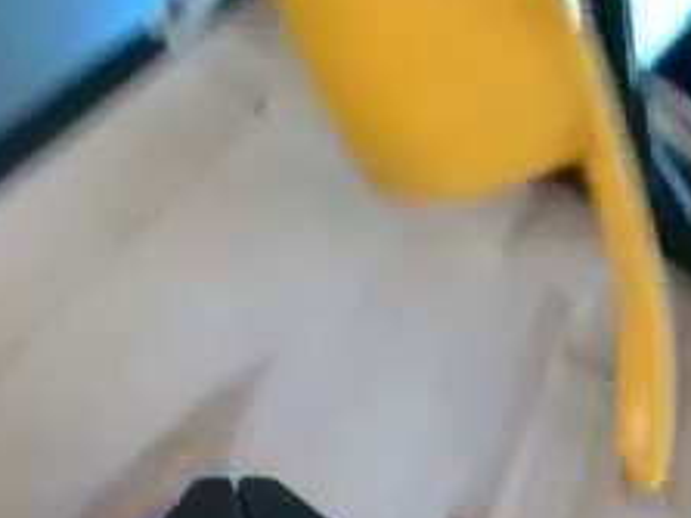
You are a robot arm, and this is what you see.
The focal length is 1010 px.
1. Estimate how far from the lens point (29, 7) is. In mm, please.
1775 millimetres.
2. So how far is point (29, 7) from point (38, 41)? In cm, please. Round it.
9 centimetres.
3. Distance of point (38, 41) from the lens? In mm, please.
1729 millimetres.
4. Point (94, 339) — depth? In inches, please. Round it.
14 inches.
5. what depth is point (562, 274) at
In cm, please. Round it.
53 centimetres.
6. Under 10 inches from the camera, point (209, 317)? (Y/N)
N.
